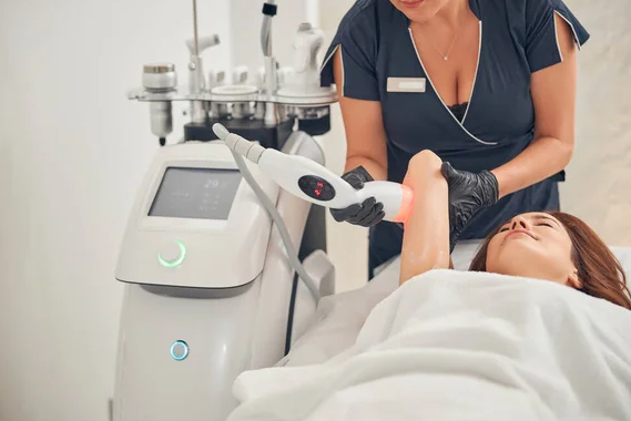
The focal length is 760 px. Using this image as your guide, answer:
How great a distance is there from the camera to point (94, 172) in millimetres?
1936

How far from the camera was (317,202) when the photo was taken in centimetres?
123

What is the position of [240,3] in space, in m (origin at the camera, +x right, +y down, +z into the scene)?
(-0.25, -0.69, 2.52)

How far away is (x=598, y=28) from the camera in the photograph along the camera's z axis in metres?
2.29

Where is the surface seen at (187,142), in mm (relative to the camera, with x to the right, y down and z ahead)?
(-251, -134, 1497)

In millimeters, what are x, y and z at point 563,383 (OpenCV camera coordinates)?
(327, 229, 1007)

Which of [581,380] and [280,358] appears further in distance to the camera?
[280,358]

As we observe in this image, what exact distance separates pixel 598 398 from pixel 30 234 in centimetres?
130

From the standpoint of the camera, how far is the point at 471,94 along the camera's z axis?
4.89 ft

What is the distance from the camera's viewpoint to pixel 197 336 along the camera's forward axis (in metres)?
1.25

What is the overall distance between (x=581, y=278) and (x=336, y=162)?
1307 mm

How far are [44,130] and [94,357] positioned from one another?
0.65 meters

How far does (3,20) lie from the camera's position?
1591 millimetres

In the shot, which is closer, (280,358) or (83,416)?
(280,358)

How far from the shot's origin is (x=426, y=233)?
1339mm

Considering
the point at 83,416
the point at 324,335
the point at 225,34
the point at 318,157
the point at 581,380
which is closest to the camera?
the point at 581,380

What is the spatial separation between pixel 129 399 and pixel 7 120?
2.41 feet

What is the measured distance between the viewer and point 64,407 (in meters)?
1.97

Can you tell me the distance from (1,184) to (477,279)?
3.54 ft

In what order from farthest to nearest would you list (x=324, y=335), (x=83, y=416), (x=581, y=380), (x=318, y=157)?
(x=83, y=416) → (x=318, y=157) → (x=324, y=335) → (x=581, y=380)

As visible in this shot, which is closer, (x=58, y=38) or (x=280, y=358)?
(x=280, y=358)

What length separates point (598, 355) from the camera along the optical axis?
1039 millimetres

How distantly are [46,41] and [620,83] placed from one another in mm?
1662
